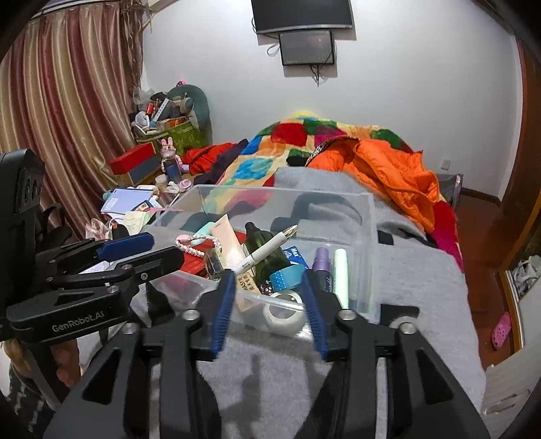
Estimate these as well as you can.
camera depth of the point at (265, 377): 15.0 centimeters
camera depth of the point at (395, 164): 44.8 centimeters
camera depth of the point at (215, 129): 186.6 centimeters
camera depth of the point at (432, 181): 40.9 centimeters
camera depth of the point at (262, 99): 155.4 centimeters
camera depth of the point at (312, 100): 144.2 centimeters
